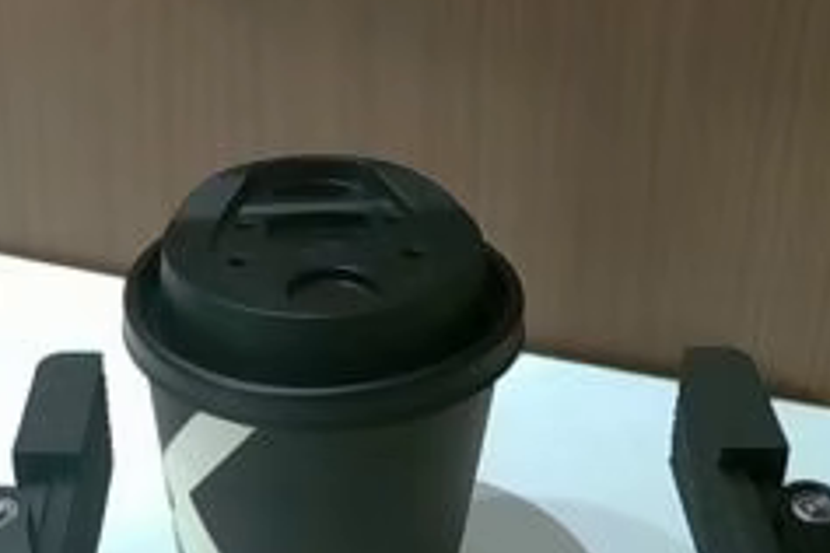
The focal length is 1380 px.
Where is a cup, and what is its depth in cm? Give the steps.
Location: (320, 313)
Endpoints: (161, 435), (490, 392)
Size in the image = √((490 - 161)² + (435 - 392)²) = 332 px
Physical size ≈ 7.1 cm
Depth = focal length × physical size / size in the image = 1380 × 7.1 / 332 = 29.5 cm
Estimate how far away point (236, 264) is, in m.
0.297
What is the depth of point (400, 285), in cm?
28.5
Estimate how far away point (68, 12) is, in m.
0.473
